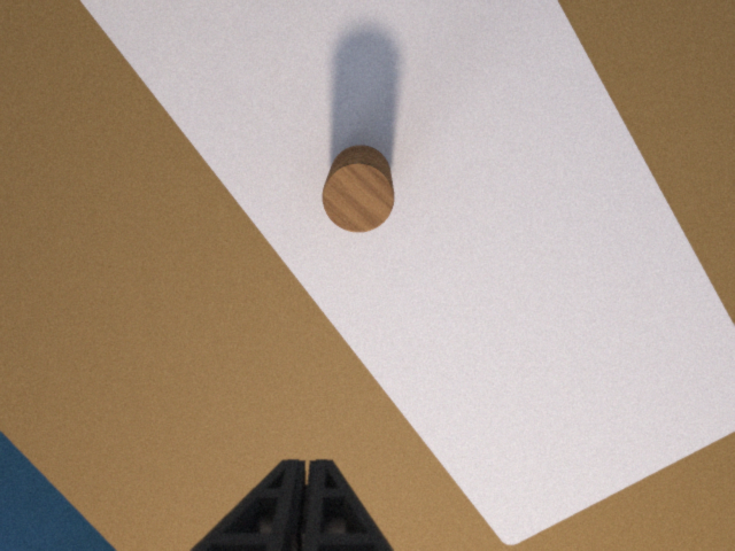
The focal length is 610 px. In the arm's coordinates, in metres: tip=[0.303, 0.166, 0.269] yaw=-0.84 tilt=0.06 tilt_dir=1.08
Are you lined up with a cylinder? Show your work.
Cylinder: pixel (358, 189)
Going straight down, the gripper lands at: (349, 208)
Gap right in the picture ≈ 0.006 m
Gap up in the picture ≈ 0.011 m
Picture right, in the arm's axes = (cos(yaw), sin(yaw)) = (cos(-0.84), sin(-0.84)) = (0.667, -0.745)
Picture up, in the arm's axes = (-sin(yaw), cos(yaw)) = (0.745, 0.667)
Move = gap right × picture right + gap up × picture up = 0.006 × (0.667, -0.745) + 0.011 × (0.745, 0.667) = (0.012, 0.003) m
New position = tip + move = (0.303, 0.166) + (0.012, 0.003) = (0.315, 0.169) m
Distance to move = √(0.012² + 0.003²) = 0.012 m
Lined up (within 0.02 m)? 0.012 < 0.02, so yes
